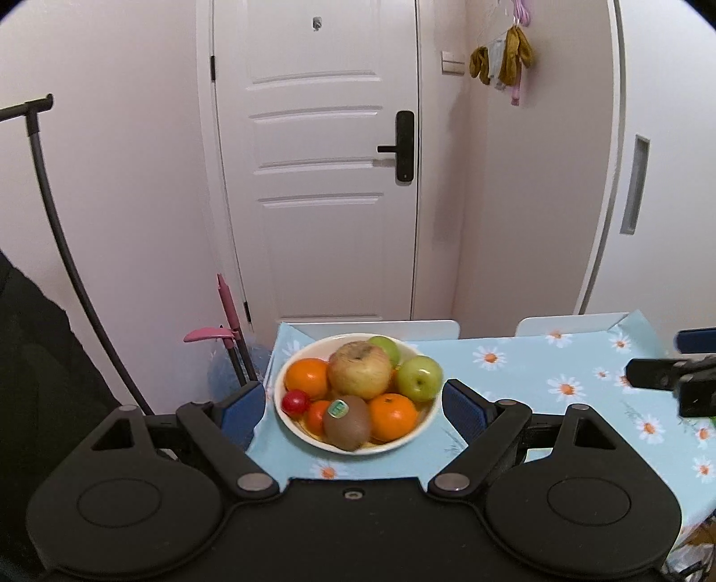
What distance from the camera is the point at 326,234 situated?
1315mm

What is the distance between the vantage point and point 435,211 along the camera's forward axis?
125.9 cm

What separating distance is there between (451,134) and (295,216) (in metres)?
0.69

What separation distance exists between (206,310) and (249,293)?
11.16 inches

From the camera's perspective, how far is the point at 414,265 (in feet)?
4.56

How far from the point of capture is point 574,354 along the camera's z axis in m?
0.46

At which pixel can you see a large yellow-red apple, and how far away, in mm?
(359, 370), 348 mm

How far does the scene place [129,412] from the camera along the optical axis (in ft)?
0.27

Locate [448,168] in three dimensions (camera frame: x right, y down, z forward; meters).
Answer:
(0.361, -0.542, 1.162)

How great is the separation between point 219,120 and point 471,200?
1.01 metres

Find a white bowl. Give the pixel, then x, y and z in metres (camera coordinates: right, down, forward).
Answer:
(428,419), at (0.081, 0.117, 0.339)

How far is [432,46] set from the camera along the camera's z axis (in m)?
0.90

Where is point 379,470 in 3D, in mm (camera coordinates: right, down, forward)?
(27, 171, 325)

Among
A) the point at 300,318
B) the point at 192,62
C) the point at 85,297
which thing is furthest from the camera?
the point at 300,318

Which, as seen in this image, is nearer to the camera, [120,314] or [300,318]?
[120,314]

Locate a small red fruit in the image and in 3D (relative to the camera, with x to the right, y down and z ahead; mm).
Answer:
(296, 402), at (-63, 101, 353)

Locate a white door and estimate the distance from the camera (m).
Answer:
[322, 179], 1.196 m

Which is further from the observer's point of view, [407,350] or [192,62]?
[192,62]

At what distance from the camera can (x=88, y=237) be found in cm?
54.7

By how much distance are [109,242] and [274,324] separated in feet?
3.20

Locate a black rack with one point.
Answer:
(58, 233)

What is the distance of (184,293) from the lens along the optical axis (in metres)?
1.03

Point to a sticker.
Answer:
[338,408]
